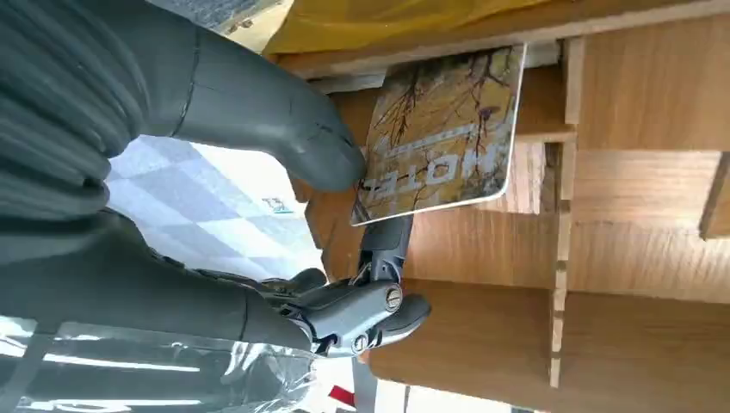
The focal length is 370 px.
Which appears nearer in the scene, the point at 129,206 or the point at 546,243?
the point at 546,243

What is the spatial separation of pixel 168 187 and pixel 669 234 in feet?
7.74

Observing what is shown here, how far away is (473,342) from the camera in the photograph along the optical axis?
0.20 metres

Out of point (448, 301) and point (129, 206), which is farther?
point (129, 206)

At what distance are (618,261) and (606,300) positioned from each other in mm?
27

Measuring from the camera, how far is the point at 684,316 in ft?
0.59

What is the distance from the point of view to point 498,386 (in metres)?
0.18

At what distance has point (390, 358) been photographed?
0.687ft

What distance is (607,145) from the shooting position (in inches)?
4.72

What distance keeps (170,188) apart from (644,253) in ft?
7.71

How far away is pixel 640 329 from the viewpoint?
0.594 ft

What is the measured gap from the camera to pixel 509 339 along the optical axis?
0.20m

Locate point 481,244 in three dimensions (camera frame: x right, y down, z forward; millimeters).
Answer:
(64, 19, 204)

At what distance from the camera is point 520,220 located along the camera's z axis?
0.612 ft

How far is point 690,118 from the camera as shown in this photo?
10.8cm

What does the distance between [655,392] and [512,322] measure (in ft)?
0.21

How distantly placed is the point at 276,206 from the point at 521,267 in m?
0.18

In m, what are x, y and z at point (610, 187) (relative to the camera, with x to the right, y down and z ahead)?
(0.097, -0.009, 0.146)

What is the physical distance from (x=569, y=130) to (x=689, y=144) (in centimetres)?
3.9

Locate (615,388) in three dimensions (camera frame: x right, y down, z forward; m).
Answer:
(0.114, 0.082, 0.168)

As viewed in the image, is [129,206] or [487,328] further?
[129,206]
